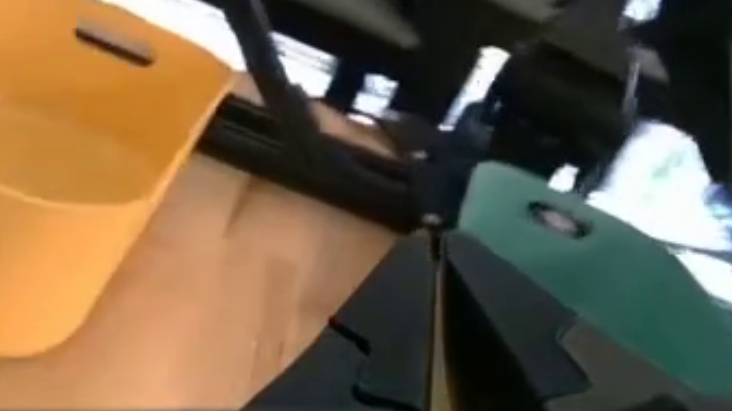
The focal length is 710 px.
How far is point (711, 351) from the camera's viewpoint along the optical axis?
1.241 feet

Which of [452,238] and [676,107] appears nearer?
[452,238]

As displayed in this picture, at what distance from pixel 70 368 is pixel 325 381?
235 millimetres

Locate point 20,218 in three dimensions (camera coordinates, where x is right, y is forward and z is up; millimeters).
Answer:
(-105, 215, -4)

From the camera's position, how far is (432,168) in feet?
1.730

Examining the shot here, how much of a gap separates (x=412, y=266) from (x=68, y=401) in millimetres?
208

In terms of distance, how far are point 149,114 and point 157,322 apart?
0.454ft

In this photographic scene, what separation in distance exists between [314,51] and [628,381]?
2.317ft

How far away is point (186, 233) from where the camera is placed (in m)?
0.376

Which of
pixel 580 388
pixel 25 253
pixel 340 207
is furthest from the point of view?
pixel 340 207

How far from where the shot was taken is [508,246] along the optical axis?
45.1 centimetres

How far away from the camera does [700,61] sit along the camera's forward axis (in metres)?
0.289

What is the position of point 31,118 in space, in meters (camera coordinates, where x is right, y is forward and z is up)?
(-0.187, 0.391, 0.049)

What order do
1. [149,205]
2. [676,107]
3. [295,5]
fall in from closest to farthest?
[149,205]
[676,107]
[295,5]

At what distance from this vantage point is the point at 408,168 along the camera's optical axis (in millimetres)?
527

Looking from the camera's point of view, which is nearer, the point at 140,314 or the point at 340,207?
the point at 140,314

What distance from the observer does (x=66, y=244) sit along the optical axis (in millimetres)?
229

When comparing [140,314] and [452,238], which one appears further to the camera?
[140,314]

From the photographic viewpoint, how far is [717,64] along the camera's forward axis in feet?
0.921

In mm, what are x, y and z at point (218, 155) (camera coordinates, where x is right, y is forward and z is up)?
(-95, 459, 33)

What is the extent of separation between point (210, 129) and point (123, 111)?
0.071 metres

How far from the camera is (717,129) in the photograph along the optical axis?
284 millimetres

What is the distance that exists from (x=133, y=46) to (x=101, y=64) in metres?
0.021
